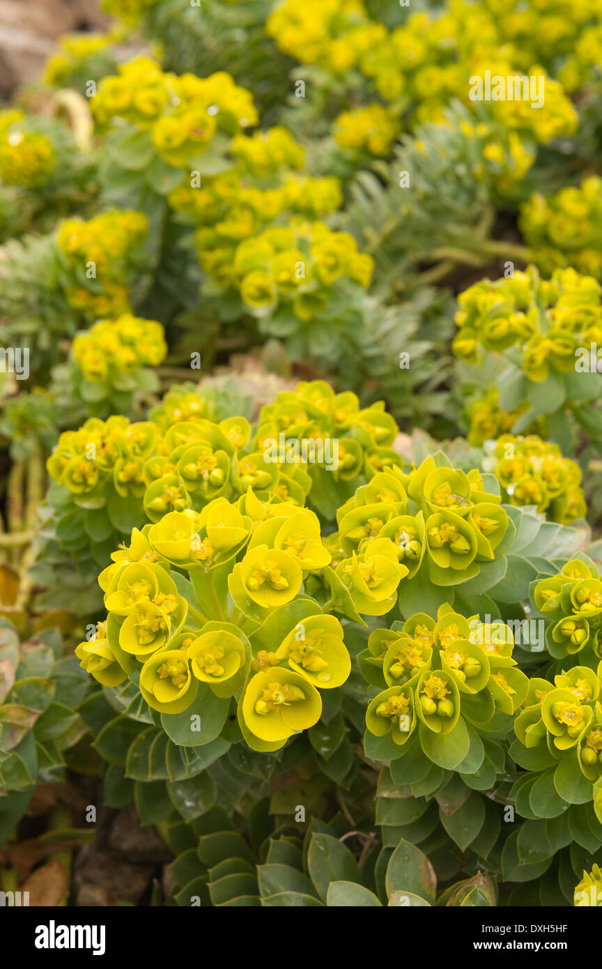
[request] Find which of the green leaf at [198, 719] and the rock at [107, 878] lies farther from the camera.
[reply] the rock
[request] the rock at [107, 878] how wide
Roughly is fine.
[reply] 4 centimetres
